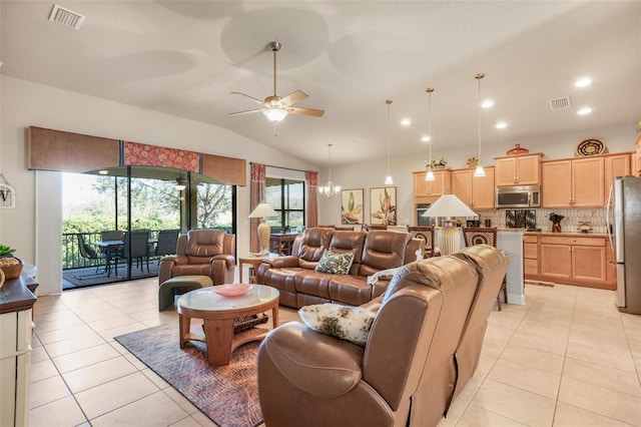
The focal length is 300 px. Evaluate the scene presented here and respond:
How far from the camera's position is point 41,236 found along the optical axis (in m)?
4.62

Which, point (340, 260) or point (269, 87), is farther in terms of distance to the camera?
point (269, 87)

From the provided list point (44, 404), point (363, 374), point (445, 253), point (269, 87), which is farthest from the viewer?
point (269, 87)

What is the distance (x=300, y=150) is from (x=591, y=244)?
619 cm

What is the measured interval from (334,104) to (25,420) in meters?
5.07

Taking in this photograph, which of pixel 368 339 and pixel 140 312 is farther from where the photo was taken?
pixel 140 312

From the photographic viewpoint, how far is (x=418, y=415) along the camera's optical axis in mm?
1463

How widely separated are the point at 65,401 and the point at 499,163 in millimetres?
6875

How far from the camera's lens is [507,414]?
6.25ft

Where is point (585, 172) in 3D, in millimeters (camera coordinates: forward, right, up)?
(5156, 4533, 694)

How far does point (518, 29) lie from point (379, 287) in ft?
10.2

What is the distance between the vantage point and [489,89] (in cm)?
444

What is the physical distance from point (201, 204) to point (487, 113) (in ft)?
19.4

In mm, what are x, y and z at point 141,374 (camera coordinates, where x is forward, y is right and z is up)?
(2357, -1399, -1258)

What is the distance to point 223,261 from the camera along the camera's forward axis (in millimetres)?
4219

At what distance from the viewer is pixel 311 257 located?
4.46m

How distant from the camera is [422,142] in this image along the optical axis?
22.3 ft

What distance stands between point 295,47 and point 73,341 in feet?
12.9

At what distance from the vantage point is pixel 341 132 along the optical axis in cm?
661

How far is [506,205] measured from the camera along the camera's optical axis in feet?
19.2

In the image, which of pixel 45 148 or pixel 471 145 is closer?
pixel 45 148

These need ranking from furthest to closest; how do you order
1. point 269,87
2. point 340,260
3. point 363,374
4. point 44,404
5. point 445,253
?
point 269,87 → point 340,260 → point 445,253 → point 44,404 → point 363,374

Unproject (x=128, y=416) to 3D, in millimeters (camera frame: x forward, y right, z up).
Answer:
(1875, -1193, -1262)
